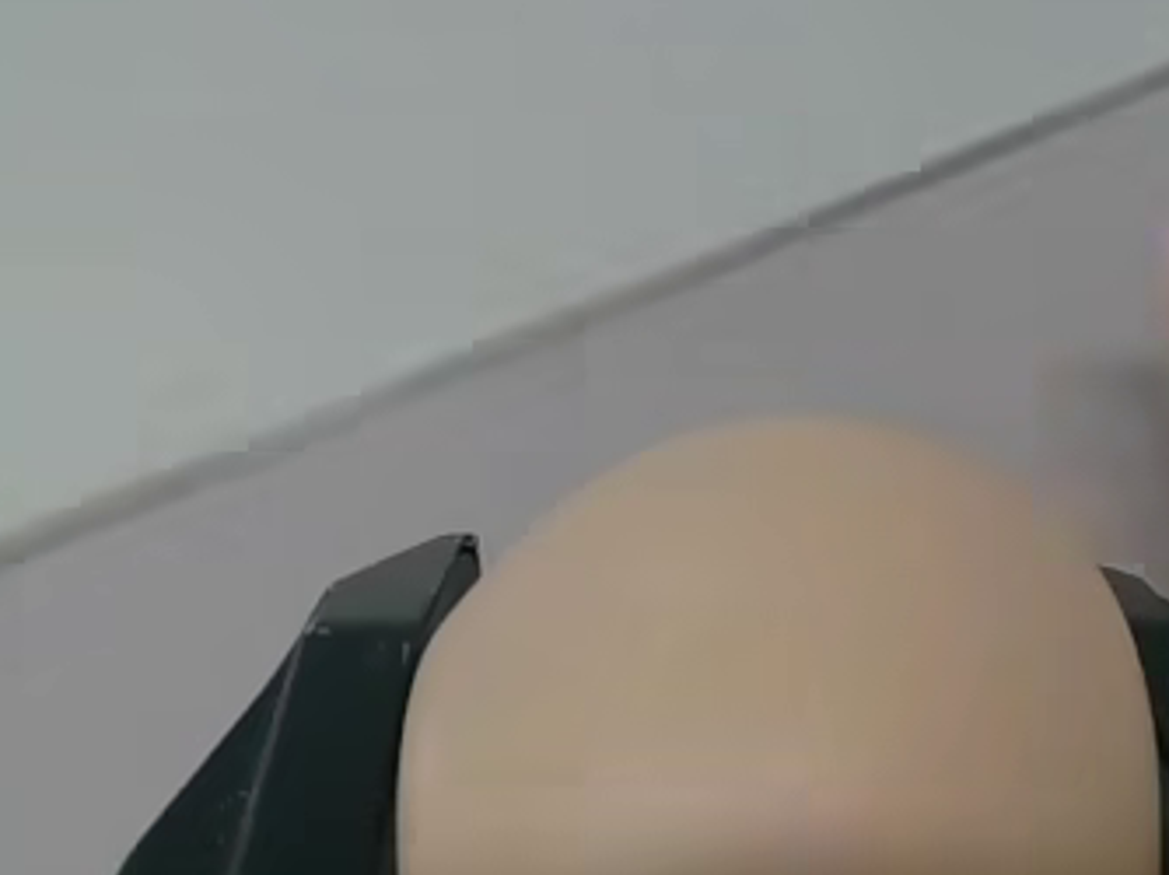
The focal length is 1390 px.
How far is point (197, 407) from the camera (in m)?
0.210
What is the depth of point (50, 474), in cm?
20.1
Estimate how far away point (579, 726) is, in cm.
6.6
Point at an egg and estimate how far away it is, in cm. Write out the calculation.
Pixel: (782, 778)
Opposite edges: (400, 861), (1156, 861)
Span in pixels = 1156 − 400 = 756 px
Physical span ≈ 3.6 cm
Distance from the camera = focal length × physical span ÷ span in pixels = 1390 × 3.6 ÷ 756 = 6.6 cm
